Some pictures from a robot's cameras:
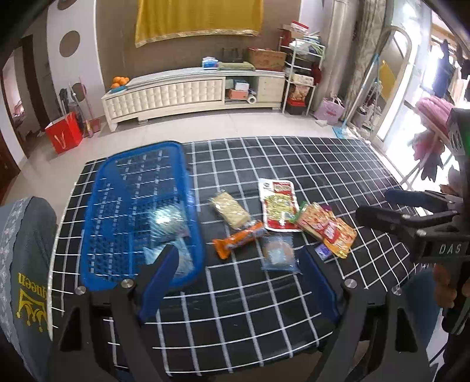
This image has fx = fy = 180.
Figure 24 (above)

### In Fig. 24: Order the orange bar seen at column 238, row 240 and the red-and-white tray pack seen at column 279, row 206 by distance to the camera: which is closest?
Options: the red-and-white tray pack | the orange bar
the orange bar

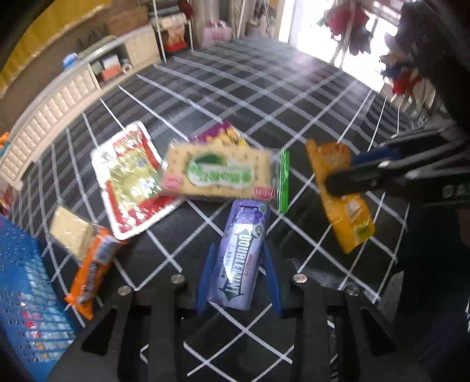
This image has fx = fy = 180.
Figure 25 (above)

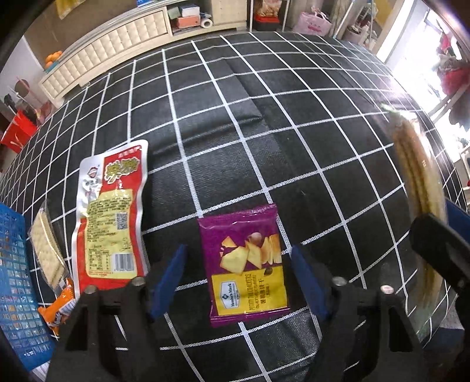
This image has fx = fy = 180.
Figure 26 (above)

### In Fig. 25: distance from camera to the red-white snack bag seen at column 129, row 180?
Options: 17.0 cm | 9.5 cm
17.0 cm

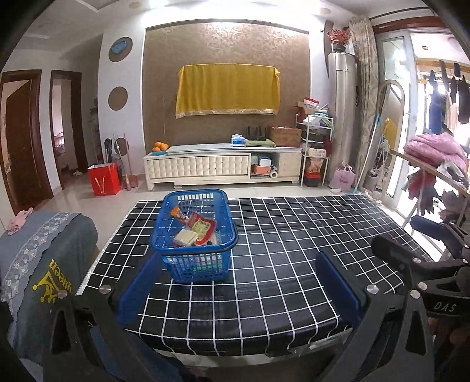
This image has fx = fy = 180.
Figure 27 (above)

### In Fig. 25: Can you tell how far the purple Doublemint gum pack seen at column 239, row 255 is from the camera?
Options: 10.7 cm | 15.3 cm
10.7 cm

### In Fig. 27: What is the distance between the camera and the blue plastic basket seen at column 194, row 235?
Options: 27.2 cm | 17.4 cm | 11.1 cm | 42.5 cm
42.5 cm

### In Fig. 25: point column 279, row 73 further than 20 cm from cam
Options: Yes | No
Yes

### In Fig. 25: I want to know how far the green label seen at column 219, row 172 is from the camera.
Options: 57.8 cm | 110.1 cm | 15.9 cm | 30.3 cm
15.9 cm

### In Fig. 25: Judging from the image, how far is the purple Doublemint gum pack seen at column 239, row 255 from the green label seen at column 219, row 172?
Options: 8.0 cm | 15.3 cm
8.0 cm

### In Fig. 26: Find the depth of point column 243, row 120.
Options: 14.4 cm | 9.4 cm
14.4 cm

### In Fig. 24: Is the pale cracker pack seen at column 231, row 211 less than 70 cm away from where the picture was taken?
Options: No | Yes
Yes

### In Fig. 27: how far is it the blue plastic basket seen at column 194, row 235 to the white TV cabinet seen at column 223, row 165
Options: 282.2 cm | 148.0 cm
148.0 cm

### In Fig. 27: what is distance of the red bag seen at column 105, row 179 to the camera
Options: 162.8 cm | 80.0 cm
162.8 cm

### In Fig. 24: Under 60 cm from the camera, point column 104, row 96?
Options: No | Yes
No

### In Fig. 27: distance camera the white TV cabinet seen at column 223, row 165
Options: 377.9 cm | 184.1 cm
184.1 cm

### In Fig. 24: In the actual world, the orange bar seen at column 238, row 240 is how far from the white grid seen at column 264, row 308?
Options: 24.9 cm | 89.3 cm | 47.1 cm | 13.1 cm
13.1 cm

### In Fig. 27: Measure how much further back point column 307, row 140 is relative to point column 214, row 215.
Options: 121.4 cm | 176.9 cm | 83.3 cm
121.4 cm

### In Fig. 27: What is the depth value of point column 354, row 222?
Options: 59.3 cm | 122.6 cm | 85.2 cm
59.3 cm

